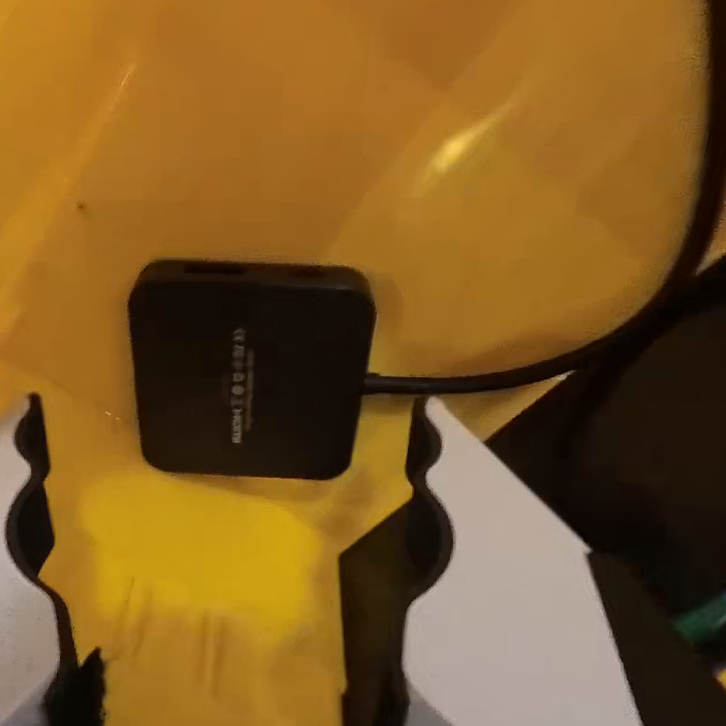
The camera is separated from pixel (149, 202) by 153 mm.
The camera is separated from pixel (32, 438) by 107 mm.
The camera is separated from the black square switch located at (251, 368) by 164 mm.
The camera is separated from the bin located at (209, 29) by 140 mm.
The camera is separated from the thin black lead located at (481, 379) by 182 mm.
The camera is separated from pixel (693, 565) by 131 mm.
